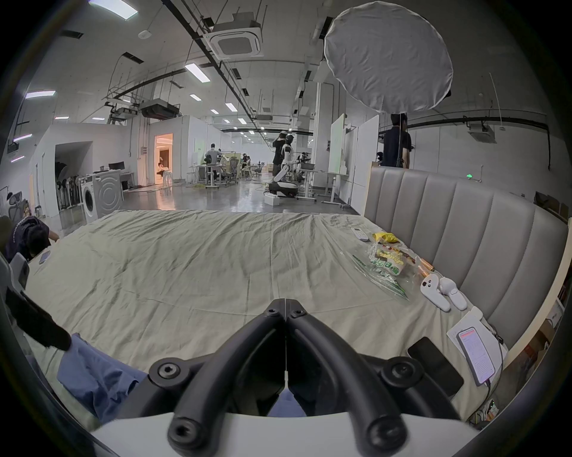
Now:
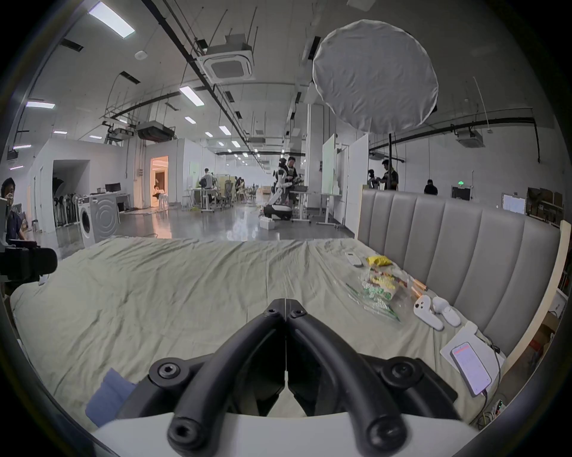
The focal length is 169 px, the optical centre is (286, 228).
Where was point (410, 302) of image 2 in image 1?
[418, 280]
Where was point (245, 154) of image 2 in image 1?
[251, 132]
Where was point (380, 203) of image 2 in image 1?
[390, 180]
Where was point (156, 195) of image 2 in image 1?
[161, 173]
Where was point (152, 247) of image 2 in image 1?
[155, 218]
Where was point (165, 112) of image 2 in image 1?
[170, 90]
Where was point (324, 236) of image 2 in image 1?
[330, 212]
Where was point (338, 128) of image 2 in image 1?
[348, 109]
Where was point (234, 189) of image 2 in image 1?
[239, 166]
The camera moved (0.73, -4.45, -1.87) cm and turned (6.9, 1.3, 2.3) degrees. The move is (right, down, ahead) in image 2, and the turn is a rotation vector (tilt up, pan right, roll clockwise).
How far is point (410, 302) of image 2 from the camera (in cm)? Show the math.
Same point in image 1: (418, 280)
Lens distortion: too large to triangulate
Depth by eye ≈ 42.9 cm
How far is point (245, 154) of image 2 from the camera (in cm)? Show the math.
Same point in image 1: (251, 132)
Lens distortion: too large to triangulate
Depth by eye ≈ 687.1 cm
